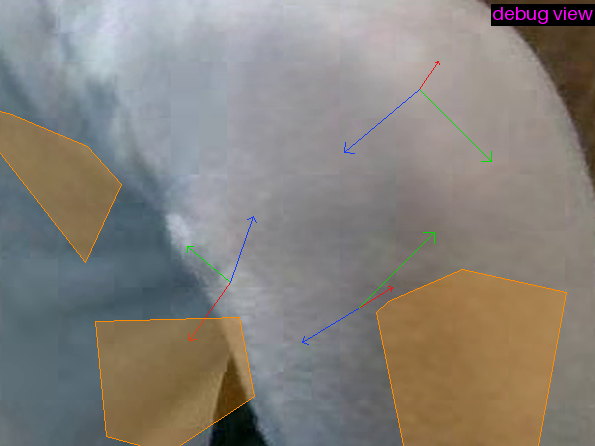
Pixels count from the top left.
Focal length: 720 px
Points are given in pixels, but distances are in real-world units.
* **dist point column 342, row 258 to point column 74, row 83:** 1.7 inches
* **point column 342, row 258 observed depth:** 2.3 inches
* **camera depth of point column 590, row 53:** 21.8 inches
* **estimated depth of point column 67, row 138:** 3.6 inches
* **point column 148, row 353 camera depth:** 4.6 inches
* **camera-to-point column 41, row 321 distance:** 4.7 inches
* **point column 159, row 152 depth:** 2.8 inches
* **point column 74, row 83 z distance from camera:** 3.3 inches
